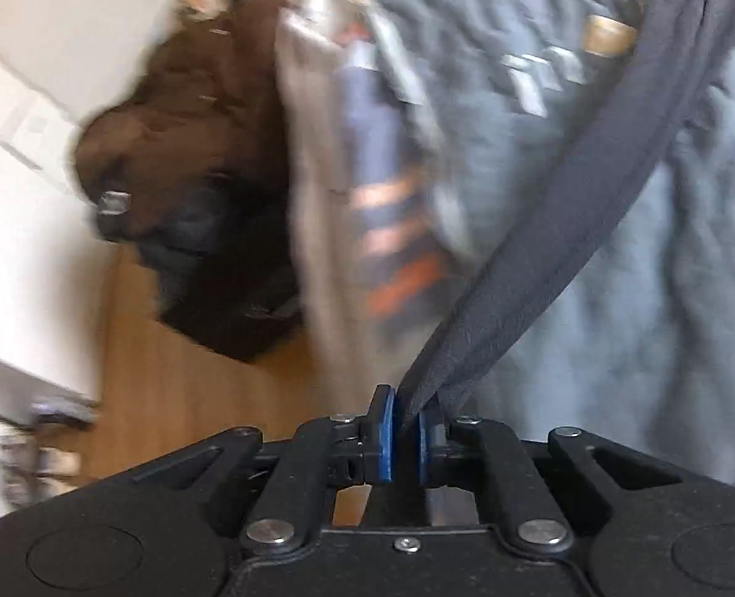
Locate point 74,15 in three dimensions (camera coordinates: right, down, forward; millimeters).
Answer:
(-1157, -1060, 1263)

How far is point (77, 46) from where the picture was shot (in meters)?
1.37

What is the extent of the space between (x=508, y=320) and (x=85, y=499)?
0.15 meters

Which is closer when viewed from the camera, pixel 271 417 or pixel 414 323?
pixel 414 323

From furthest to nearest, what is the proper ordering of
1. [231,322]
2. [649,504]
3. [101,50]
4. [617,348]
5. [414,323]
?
[101,50] → [231,322] → [414,323] → [617,348] → [649,504]

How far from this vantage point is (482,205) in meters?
0.28

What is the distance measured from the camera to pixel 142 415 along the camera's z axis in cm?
116.5

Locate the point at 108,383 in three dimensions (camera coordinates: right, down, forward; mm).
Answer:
(-847, 277, 1323)

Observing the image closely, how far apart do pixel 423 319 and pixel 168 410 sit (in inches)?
40.73

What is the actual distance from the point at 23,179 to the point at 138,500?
1777 mm

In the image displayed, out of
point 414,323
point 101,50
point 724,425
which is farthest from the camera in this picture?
point 101,50

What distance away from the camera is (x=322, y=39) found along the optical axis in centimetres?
55.0

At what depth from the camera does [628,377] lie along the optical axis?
202 mm

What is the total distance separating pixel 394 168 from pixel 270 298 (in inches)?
21.89

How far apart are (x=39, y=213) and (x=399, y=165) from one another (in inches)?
61.11

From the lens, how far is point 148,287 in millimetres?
1390

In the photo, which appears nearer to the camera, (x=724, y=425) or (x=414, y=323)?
(x=724, y=425)

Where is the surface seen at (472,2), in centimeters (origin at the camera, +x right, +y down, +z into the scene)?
(10.3, -30.8, 40.3)

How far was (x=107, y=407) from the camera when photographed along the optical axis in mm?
1277

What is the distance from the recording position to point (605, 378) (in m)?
0.21

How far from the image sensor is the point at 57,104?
1.53m

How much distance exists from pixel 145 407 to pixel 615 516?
132.0cm

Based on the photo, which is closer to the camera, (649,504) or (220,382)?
(649,504)
